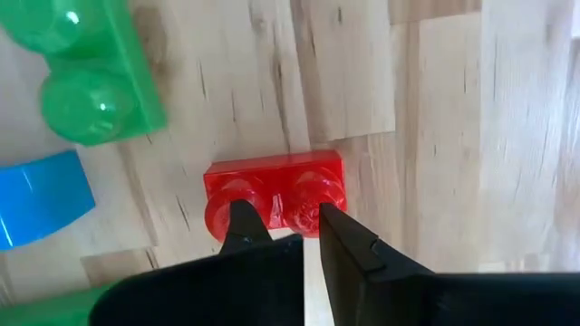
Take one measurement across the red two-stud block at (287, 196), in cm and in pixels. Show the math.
True span ~ 5.4 cm
Edges: (208, 204), (343, 191)
Span in pixels = sqrt((343 - 208)**2 + (204 - 191)**2) = 136 px
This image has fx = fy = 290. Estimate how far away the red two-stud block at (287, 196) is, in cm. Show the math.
Distance = focal length * true span / span in pixels = 290 * 5.4 / 136 = 11.5 cm
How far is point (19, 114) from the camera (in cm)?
12.4
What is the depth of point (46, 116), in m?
0.10
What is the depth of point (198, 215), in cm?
14.3
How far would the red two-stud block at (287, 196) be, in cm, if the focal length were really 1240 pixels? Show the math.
Distance = focal length * true span / span in pixels = 1240 * 5.4 / 136 = 49.2 cm
